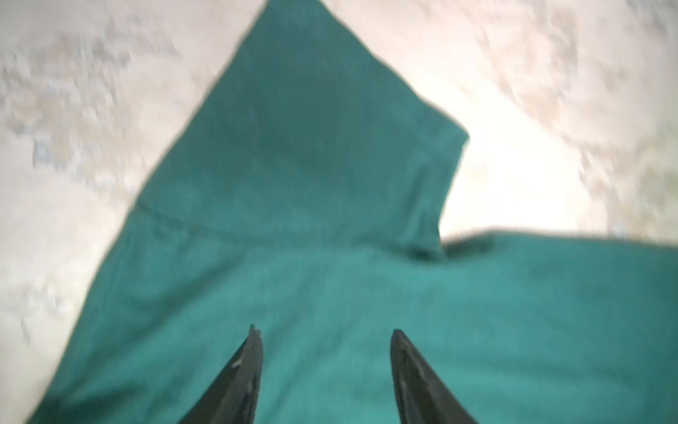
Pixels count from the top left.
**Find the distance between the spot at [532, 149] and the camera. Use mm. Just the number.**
212

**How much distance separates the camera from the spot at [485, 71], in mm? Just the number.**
206

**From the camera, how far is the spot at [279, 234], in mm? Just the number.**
187

